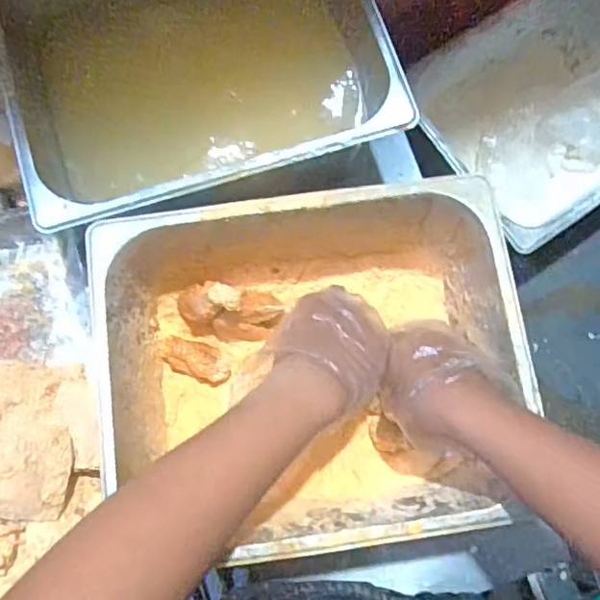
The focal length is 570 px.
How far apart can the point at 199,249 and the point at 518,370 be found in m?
0.30

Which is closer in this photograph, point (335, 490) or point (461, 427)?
point (461, 427)

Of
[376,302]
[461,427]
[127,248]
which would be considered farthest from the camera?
[376,302]

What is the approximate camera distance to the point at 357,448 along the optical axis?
0.54 meters

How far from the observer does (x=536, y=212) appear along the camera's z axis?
2.626 ft

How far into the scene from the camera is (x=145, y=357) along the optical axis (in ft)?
1.68

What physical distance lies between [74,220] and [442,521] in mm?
362

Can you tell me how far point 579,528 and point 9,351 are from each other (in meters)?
0.53

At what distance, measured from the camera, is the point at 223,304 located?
500 mm

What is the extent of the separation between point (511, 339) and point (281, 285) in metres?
0.23

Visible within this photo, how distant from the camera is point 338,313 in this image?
0.45 metres

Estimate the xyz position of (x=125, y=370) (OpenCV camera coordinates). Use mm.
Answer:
(-140, 57, 459)

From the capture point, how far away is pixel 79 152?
0.63m

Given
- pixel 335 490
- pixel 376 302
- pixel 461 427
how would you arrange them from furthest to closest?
pixel 376 302 > pixel 335 490 > pixel 461 427

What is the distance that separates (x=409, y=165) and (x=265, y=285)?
21.0 centimetres

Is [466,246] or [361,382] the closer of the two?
[361,382]

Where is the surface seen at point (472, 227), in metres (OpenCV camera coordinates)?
(0.138, -0.058, 0.458)

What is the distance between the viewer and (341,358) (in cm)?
43.6

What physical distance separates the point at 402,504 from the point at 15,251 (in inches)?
17.62

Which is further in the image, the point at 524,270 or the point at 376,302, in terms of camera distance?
the point at 524,270

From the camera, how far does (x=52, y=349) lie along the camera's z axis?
1.889 feet

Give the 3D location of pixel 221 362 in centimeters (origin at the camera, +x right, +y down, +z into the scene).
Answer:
(-7.4, 5.8, 53.8)

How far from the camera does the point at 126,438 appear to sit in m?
0.44
